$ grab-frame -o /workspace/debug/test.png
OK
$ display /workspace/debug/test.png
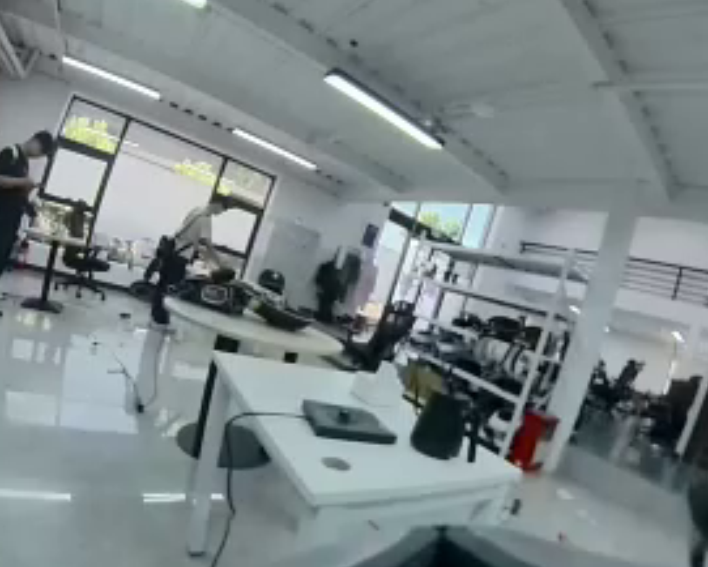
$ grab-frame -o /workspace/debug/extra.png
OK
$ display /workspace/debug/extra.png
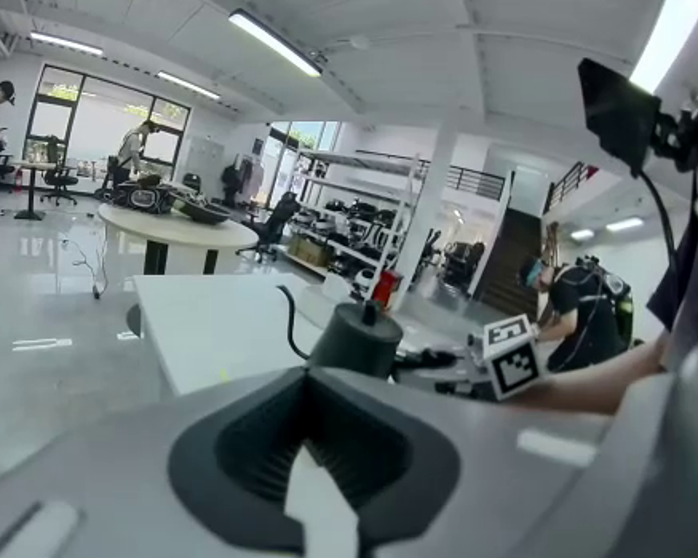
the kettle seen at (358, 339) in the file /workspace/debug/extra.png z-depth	0.31 m
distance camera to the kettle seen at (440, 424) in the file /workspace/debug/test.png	0.84 m
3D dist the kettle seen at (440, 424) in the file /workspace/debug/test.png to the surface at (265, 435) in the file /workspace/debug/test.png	0.39 m
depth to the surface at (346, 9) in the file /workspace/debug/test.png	2.47 m
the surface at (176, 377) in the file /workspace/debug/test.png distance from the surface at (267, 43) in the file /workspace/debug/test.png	2.84 m
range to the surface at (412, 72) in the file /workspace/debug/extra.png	2.21 m
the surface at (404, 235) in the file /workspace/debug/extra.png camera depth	3.20 m
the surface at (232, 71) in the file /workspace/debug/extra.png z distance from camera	2.69 m
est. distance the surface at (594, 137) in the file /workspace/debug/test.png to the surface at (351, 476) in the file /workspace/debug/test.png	3.29 m
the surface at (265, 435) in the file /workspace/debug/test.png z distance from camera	0.76 m
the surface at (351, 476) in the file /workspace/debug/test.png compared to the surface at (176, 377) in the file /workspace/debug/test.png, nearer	the surface at (351, 476) in the file /workspace/debug/test.png
